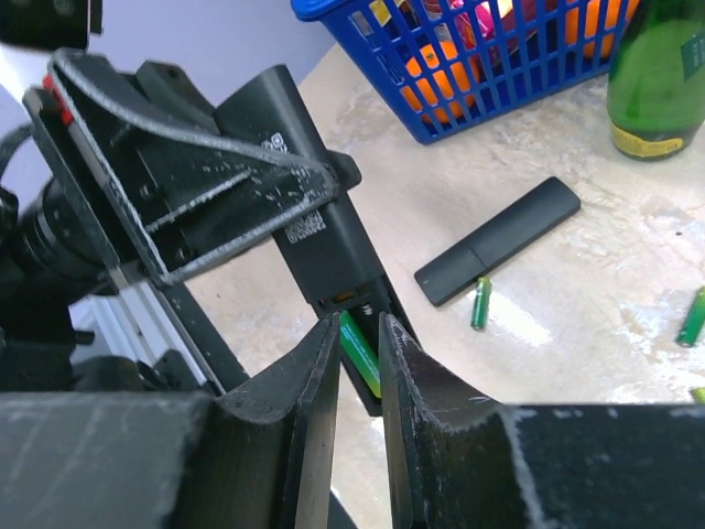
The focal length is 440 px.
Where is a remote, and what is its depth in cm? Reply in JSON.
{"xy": [322, 237], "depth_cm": 17.2}
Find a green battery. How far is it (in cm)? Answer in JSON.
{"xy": [359, 353], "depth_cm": 18.0}
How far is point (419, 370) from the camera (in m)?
0.093
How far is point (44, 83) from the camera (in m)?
0.173
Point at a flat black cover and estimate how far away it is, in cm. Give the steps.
Pixel: (498, 240)
Edge pixels: (423, 291), (570, 189)
Apparent size = √((570 - 423)² + (291 - 189)²) = 179 px
Real size ≈ 15.0 cm
Depth = focal length · real size / apparent size = 440 · 15.0 / 179 = 36.9 cm
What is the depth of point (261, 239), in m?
0.173
